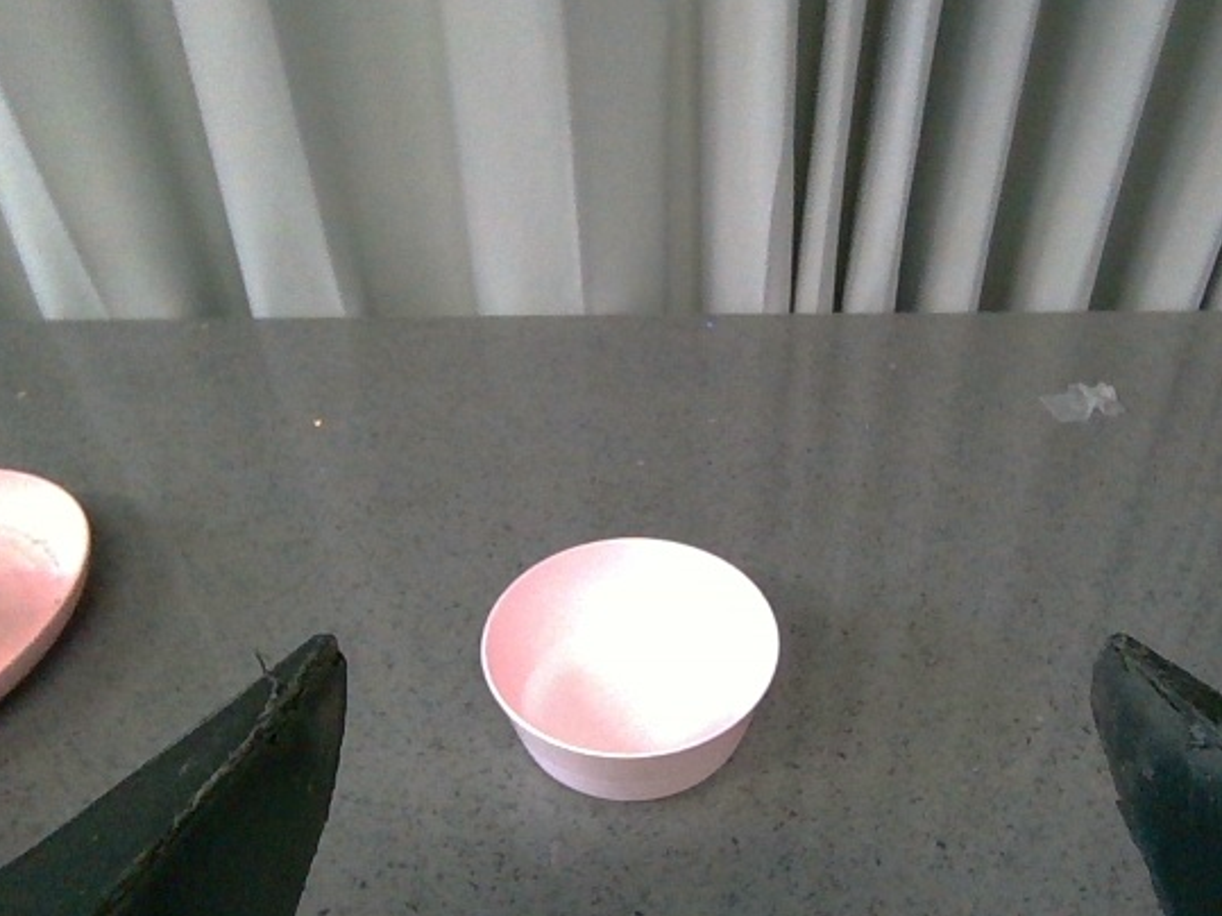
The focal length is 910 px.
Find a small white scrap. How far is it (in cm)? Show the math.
Pixel: (1075, 406)
Edges: (1044, 402), (1121, 402)
Size in pixels = 1121 − 1044 = 77 px
True size ≈ 5.1 cm
Distance = focal length × true size ÷ size in pixels = 910 × 5.1 ÷ 77 = 60.3 cm
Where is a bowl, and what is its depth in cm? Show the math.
Pixel: (631, 649)
Edges: (562, 783), (681, 545)
Size in pixels = √((681 − 562)² + (783 − 545)²) = 266 px
True size ≈ 11.4 cm
Distance = focal length × true size ÷ size in pixels = 910 × 11.4 ÷ 266 = 39.0 cm
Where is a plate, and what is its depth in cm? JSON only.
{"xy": [1, 531], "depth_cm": 47.7}
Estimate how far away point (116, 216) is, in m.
0.667
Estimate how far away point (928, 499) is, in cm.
50.2
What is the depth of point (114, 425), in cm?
57.5
